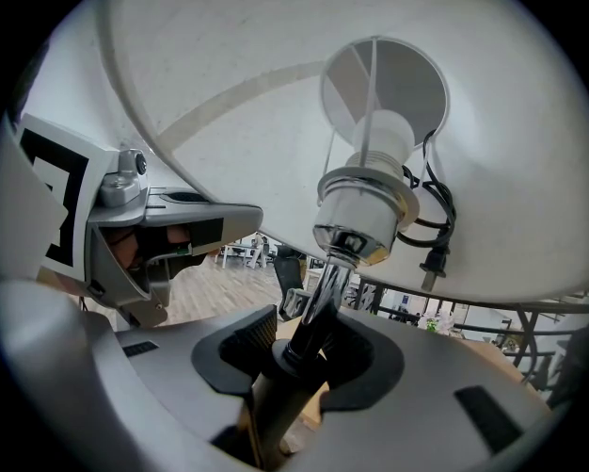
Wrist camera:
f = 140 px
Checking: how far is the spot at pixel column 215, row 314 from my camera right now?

~175.5 centimetres.

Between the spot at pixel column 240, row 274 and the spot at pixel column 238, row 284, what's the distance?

~83.1 centimetres.

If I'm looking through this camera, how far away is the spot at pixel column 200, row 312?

~167.4 centimetres.

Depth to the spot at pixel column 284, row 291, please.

~150.0 centimetres.

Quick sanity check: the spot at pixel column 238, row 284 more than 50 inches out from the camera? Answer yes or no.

Yes.

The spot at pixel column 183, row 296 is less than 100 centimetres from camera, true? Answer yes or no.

No.

